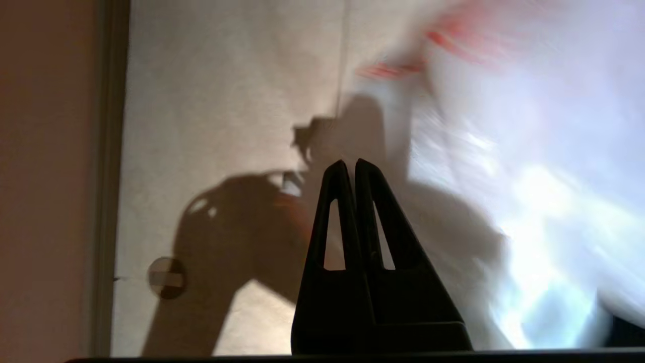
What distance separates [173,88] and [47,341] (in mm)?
353

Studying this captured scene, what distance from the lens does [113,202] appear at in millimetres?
472

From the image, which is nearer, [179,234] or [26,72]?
[26,72]

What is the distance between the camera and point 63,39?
1.280 feet

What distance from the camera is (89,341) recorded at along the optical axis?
1.472 feet

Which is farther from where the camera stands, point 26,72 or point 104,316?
point 104,316

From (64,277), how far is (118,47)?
31.5cm

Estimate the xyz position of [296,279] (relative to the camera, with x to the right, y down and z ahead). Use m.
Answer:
(-0.034, 0.123, 0.436)

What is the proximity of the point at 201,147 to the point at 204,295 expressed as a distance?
20.4 centimetres

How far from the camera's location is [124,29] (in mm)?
465

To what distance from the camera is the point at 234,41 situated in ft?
1.471

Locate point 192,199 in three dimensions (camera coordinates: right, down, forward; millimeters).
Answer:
(-180, 19, 458)

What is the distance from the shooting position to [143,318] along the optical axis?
1.547ft

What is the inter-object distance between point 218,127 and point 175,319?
10.81 inches

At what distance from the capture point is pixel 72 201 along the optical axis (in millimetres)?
418

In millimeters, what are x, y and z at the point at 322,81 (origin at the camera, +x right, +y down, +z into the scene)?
(0, -136, 432)

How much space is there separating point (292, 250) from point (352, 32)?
29.3 cm

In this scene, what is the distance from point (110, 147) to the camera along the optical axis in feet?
1.520

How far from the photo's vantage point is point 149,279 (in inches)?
18.49

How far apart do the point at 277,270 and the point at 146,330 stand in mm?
217
